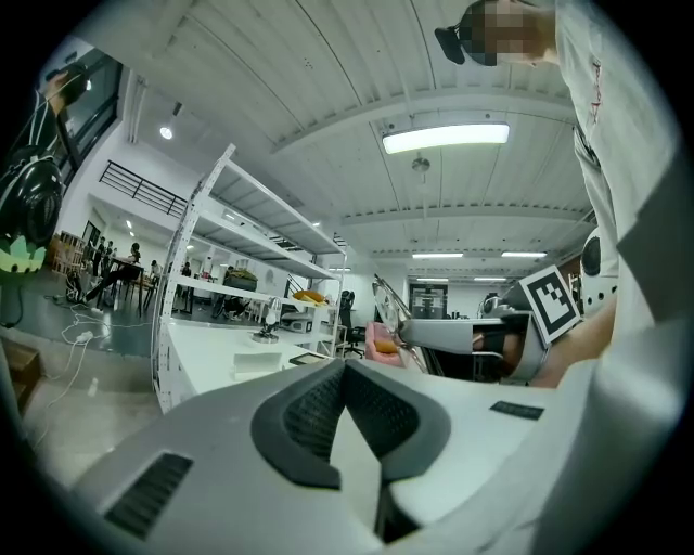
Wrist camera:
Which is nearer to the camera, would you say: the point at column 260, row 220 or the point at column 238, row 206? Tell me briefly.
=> Should be the point at column 238, row 206.
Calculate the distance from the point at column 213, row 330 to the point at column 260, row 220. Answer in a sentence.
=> It comes to 135 centimeters.
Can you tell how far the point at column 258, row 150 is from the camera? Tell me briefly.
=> Close to 154 centimeters.
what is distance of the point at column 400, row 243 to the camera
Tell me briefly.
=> Around 411 centimeters.
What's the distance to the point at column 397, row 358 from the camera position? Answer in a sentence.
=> It's about 193 centimeters away.
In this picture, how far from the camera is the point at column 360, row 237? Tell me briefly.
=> 416 centimeters, roughly.
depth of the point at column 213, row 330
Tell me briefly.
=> 77 centimeters.
